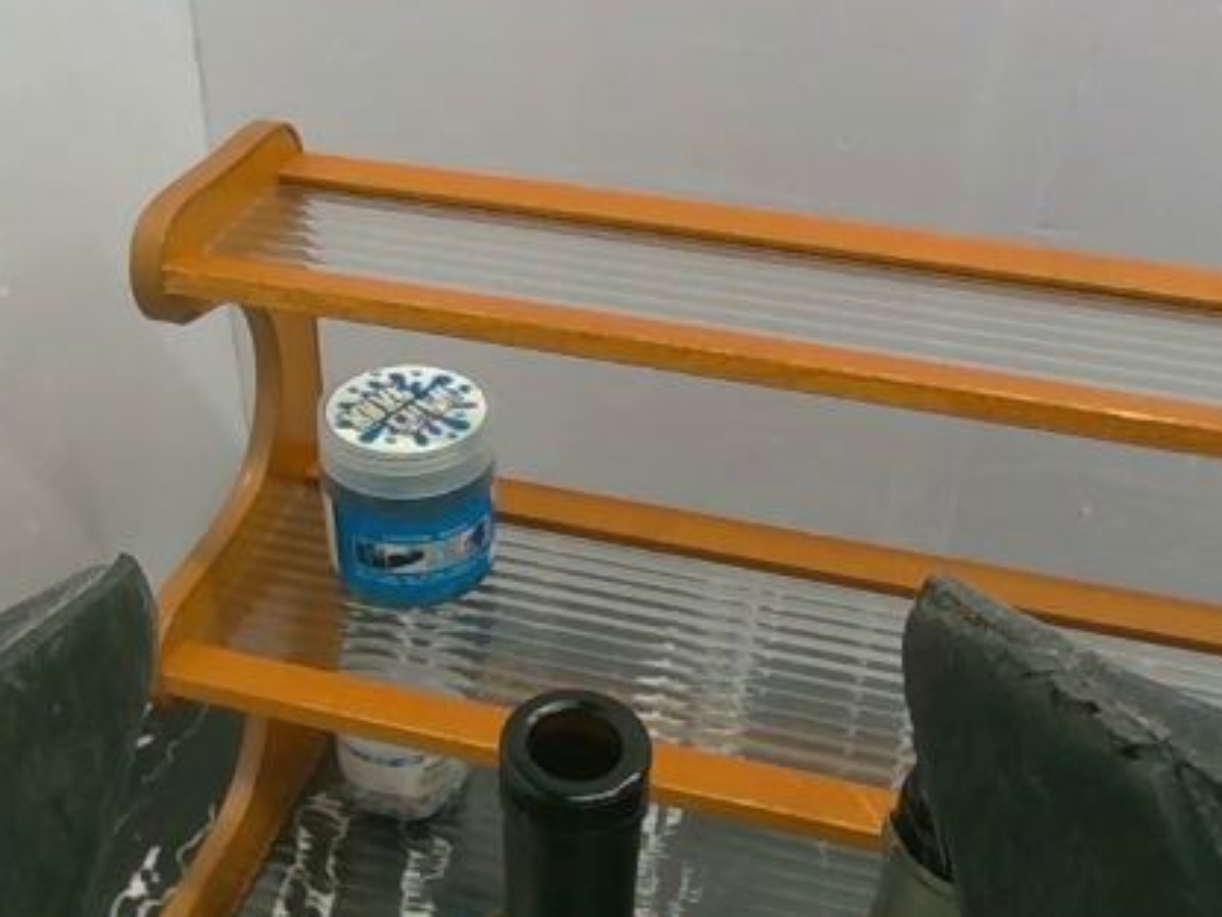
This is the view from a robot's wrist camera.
Q1. Which half of the picture (left or right) would you mask so that the blue-labelled jar disappears?
[a] right [b] left
A1. b

Q2. Would the centre of the photo get closer to the blue-labelled jar if the blue-labelled jar were nudged slightly rightward?
[a] yes [b] no
A2. a

